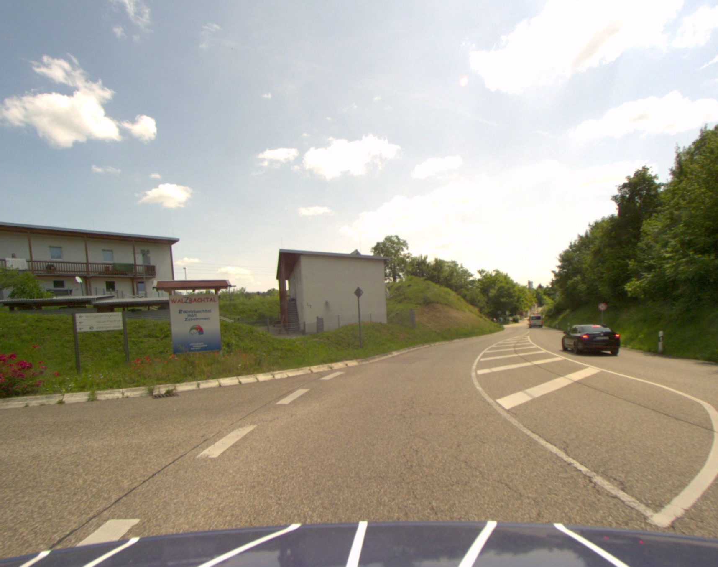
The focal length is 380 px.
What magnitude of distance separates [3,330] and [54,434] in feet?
25.5

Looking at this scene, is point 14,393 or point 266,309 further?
point 266,309

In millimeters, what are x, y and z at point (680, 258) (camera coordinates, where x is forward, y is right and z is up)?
(18958, 15906, 1193)

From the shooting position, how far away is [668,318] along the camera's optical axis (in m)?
20.8

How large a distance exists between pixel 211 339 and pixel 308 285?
61.5ft

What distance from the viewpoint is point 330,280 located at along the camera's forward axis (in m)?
30.6

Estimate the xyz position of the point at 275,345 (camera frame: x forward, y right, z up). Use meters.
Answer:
(14.78, -3.28, -2.46)

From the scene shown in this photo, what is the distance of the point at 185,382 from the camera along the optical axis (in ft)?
30.5

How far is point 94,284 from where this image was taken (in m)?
34.9

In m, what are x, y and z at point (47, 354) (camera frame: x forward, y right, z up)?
(10.65, -8.78, -2.04)

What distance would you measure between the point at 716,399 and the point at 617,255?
27457mm

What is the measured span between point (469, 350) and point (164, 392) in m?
19.8

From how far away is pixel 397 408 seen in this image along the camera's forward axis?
25.3 feet

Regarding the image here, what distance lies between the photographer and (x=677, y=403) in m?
8.01

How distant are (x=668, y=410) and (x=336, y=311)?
2455 centimetres

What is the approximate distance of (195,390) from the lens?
28.8 ft

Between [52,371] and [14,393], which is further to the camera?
[52,371]

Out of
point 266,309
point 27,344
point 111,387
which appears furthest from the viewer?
point 266,309

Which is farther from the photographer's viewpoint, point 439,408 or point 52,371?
point 52,371

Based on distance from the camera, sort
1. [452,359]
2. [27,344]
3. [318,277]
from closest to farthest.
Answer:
[27,344]
[452,359]
[318,277]

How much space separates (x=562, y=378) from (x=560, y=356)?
29.2ft

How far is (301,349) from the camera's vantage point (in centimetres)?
1523

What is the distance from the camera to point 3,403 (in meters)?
7.25
